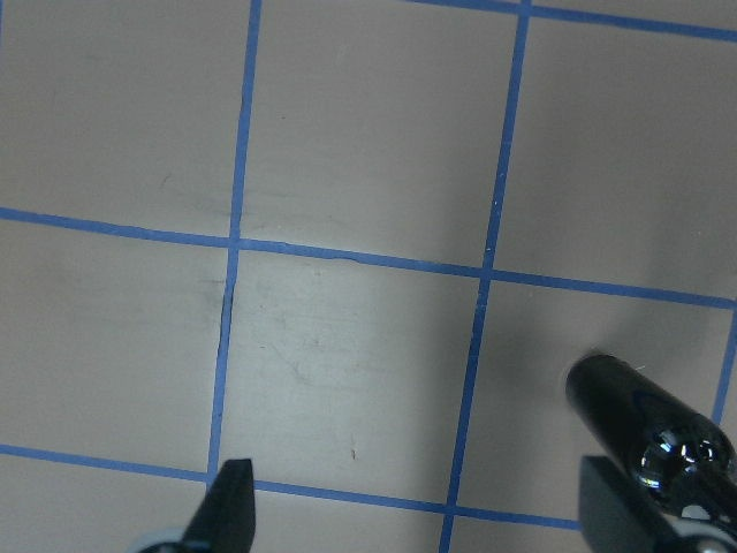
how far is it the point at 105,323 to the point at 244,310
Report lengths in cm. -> around 13.8 cm
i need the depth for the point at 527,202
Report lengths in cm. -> around 49.6 cm
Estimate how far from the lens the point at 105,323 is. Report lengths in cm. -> around 51.9 cm
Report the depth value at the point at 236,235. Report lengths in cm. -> around 50.6 cm
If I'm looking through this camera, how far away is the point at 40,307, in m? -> around 0.518 m
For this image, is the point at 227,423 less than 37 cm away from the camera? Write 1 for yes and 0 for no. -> 0
